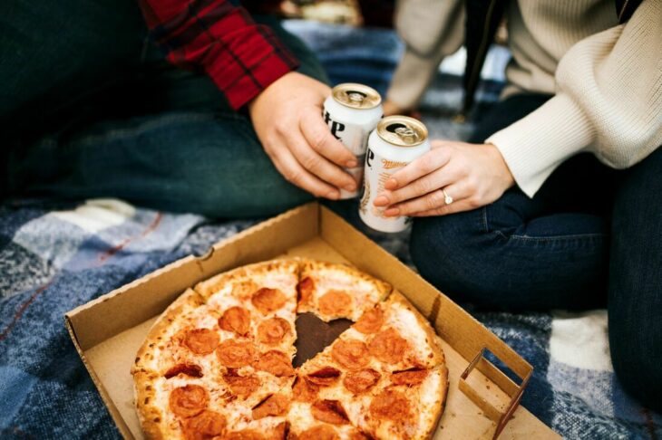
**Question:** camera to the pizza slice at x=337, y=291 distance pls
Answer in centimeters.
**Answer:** 82.6

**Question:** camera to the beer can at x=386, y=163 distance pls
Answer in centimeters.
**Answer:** 72.3

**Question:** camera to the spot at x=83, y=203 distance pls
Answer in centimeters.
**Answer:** 97.3

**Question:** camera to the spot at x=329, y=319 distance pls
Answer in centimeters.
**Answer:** 80.7

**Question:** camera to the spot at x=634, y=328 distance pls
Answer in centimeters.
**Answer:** 74.6

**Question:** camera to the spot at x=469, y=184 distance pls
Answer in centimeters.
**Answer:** 77.1

